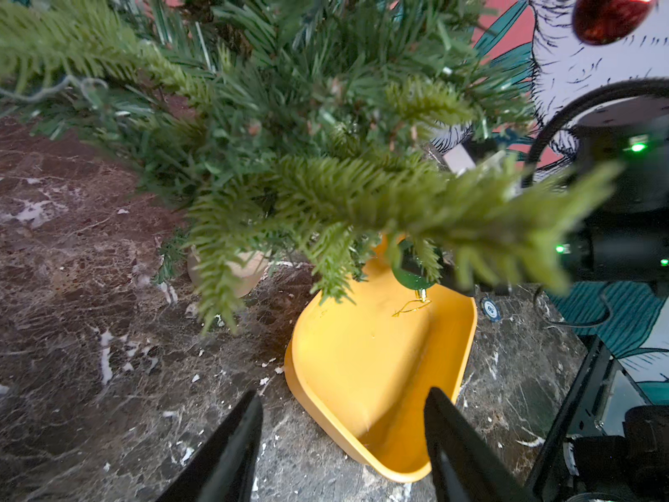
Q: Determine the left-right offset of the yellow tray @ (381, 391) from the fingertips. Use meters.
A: Probably 0.044 meters to the right.
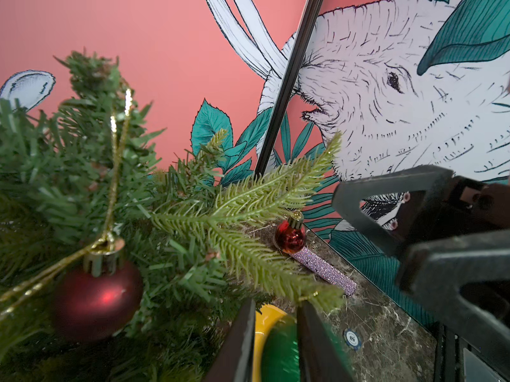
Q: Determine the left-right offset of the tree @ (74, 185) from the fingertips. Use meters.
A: Probably 0.073 meters to the left.
